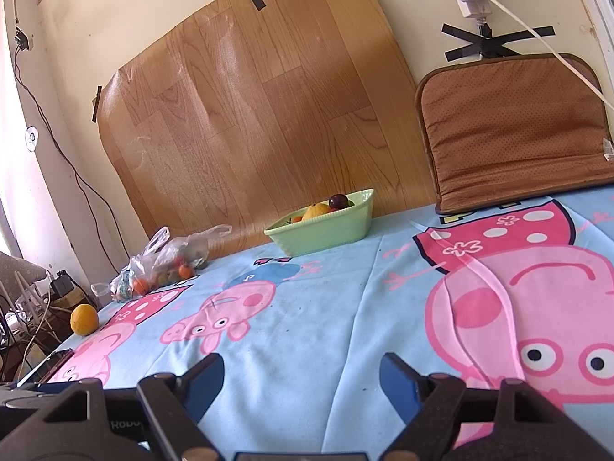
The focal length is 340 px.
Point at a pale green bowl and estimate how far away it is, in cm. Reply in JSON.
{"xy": [348, 225], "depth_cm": 46.8}
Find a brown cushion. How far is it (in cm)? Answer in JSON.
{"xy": [510, 128], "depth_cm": 44.5}
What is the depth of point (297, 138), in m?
0.595
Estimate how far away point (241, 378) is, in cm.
26.5
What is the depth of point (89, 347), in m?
0.486
